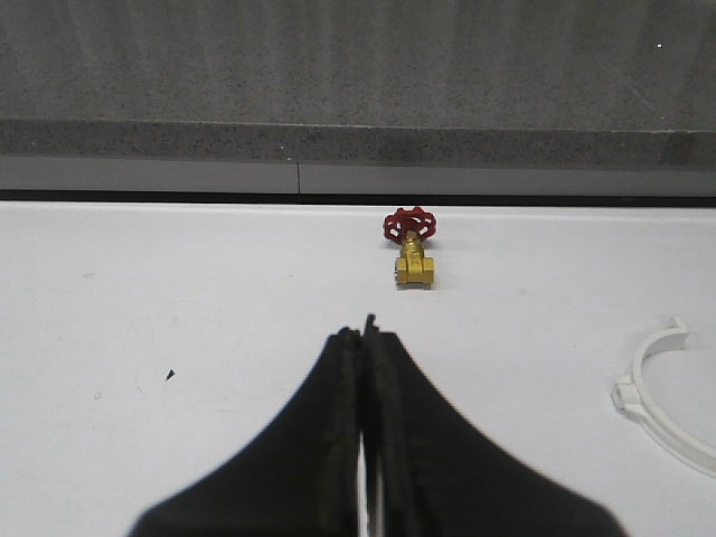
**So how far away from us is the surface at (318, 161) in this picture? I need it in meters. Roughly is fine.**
0.57 m

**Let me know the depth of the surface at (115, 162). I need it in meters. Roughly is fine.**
0.57 m

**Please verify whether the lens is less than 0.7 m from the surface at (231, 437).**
Yep

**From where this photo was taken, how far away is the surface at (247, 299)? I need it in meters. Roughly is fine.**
0.49 m

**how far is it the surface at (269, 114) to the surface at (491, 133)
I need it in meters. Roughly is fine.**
0.22 m

